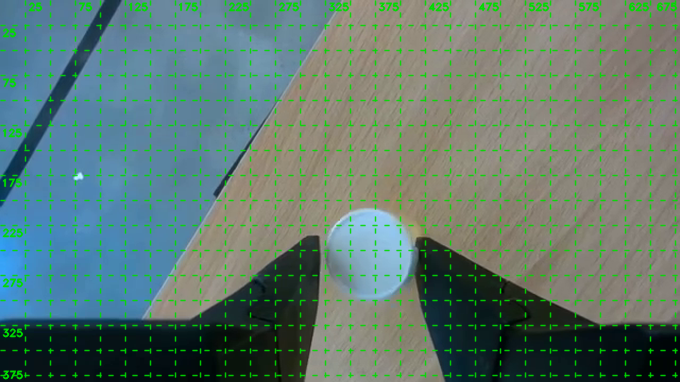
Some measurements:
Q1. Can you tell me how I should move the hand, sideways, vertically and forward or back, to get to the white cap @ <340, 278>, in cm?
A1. left 1.1, then down 0.1, then back 1.2

